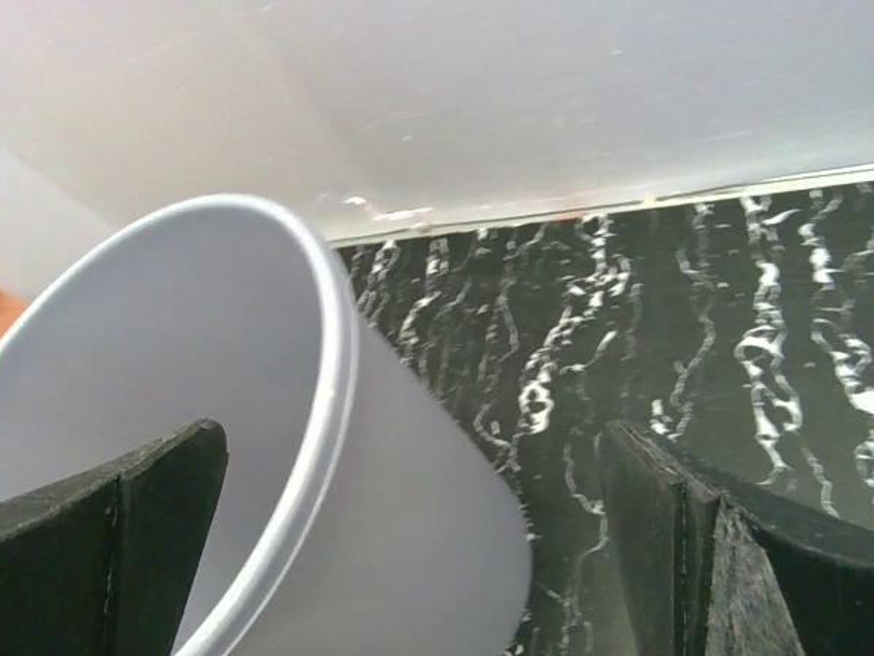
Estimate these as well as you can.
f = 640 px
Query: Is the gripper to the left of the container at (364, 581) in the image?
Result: No.
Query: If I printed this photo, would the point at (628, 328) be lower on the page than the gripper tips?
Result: No.
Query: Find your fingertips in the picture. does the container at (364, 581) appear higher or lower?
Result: Lower.
